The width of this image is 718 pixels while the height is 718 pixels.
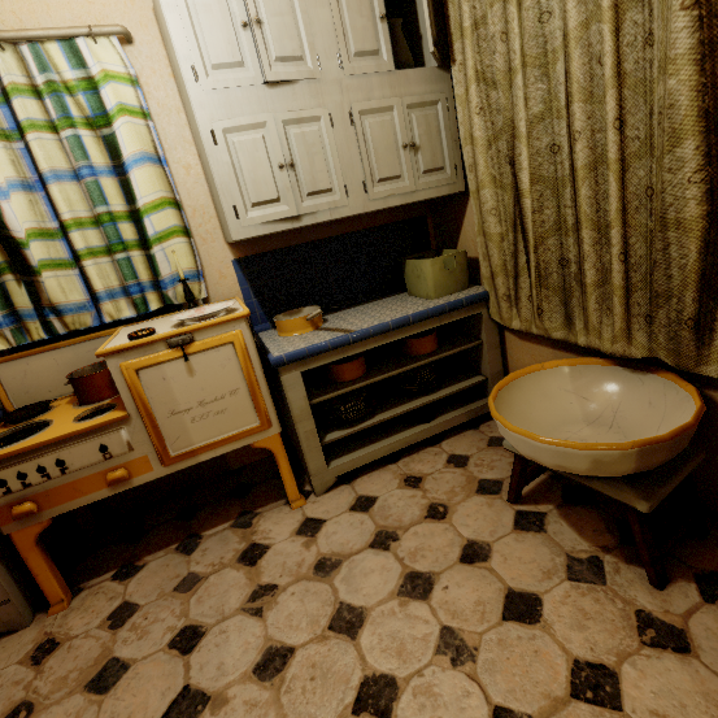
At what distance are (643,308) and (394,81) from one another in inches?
61.4

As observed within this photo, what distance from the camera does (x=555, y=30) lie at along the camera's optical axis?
4.85 feet

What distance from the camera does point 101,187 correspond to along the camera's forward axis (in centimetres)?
205

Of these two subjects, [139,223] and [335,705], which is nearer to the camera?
[335,705]

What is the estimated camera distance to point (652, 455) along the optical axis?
1.23 meters

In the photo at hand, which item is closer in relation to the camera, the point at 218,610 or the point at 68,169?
the point at 218,610

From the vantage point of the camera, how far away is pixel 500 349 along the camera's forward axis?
2438 mm

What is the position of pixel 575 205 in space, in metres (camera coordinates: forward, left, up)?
(1.58, -0.85, 0.60)

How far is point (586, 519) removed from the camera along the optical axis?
1687 mm

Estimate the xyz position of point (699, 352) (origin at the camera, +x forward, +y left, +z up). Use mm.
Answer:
(1331, -1128, 22)

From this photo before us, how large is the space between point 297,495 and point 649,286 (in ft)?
6.01

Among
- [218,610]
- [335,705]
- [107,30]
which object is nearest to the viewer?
[335,705]

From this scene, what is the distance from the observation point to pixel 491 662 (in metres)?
1.28

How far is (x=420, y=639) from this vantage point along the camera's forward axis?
1.40 meters

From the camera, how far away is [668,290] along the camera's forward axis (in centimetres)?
132

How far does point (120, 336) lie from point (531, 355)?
209 cm

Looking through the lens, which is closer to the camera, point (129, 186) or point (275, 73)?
point (275, 73)

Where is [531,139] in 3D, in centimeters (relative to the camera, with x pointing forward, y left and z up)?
(162, -69, 88)

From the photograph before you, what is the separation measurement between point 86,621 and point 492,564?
5.58 feet

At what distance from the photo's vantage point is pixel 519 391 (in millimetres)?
1794

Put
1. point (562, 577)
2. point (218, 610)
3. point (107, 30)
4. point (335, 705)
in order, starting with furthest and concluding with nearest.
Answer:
1. point (107, 30)
2. point (218, 610)
3. point (562, 577)
4. point (335, 705)

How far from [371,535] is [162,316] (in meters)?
1.57

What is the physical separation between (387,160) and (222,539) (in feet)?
6.77
